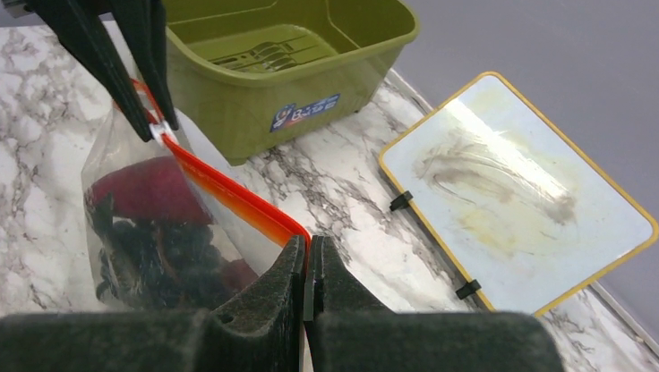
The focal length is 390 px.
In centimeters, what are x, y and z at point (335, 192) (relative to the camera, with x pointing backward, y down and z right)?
(-55.2, 1.0, 0.8)

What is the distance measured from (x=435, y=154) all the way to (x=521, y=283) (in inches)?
7.97

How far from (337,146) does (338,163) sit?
3.7 centimetres

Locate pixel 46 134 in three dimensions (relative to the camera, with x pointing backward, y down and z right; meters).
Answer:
(-0.474, -0.063, -0.349)

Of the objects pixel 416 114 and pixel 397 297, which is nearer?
pixel 397 297

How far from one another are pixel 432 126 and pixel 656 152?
28.8 cm

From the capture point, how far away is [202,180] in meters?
0.179

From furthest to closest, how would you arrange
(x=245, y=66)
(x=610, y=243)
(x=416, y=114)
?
(x=416, y=114) > (x=245, y=66) > (x=610, y=243)

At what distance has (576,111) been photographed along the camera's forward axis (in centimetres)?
55.9

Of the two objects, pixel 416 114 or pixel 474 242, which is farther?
pixel 416 114

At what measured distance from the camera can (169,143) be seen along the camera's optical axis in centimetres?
19.8

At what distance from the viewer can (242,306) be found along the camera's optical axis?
0.080 meters

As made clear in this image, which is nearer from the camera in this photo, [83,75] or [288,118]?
[288,118]

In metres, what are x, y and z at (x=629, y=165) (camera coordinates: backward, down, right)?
(-0.528, -0.028, 0.413)

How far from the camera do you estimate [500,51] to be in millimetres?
621

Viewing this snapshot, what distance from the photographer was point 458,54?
681mm

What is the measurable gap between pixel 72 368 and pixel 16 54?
26.86 inches

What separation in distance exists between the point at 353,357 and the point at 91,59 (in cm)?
19.3

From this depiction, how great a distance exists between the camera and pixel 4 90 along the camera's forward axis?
49.5 centimetres

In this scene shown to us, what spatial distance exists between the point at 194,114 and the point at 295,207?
0.170 metres

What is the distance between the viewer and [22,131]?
467mm

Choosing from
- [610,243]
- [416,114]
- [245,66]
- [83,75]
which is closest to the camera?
[610,243]

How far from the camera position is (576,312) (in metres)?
0.546
